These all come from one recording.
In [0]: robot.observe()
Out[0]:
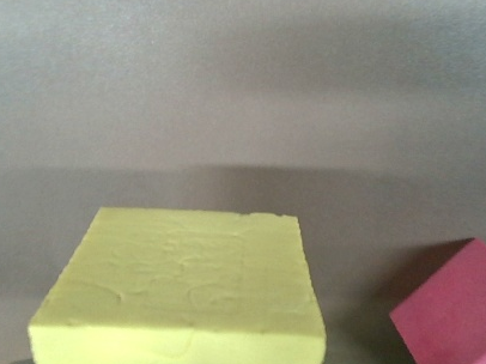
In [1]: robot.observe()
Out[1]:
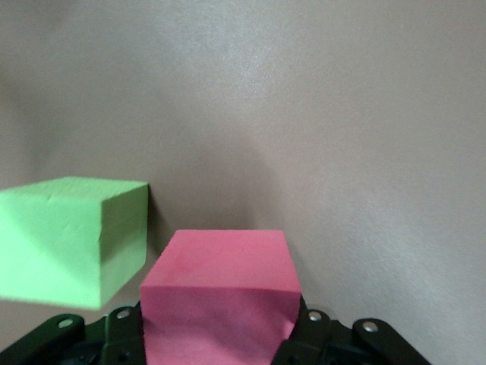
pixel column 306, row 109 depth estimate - 18.9 centimetres.
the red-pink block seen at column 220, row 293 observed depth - 10.6 centimetres.
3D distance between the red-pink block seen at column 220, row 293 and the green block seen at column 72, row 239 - 9.2 centimetres.
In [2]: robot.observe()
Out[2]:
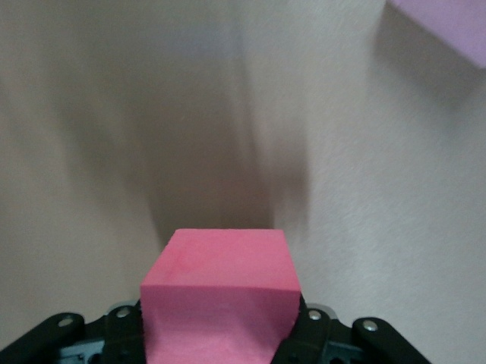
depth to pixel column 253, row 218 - 18.0 centimetres.
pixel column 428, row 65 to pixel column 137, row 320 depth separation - 4.1 centimetres.
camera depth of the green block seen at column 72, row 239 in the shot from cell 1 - 15.0 centimetres.
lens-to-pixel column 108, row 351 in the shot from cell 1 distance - 8.6 centimetres.
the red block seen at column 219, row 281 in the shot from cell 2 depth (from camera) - 11.0 centimetres.
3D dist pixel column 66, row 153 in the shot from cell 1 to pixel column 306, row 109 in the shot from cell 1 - 16.9 centimetres.
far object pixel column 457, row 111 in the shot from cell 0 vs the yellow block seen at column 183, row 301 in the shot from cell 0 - Pixel column 457, row 111 in the shot from cell 0.
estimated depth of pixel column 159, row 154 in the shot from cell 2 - 17.7 centimetres.
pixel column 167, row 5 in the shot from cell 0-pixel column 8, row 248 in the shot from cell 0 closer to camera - Pixel column 167, row 5 in the shot from cell 0.
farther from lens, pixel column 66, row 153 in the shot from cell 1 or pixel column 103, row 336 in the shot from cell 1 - Pixel column 66, row 153 in the shot from cell 1.
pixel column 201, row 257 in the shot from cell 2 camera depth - 12.9 centimetres.
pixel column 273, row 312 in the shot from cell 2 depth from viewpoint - 10.7 centimetres.
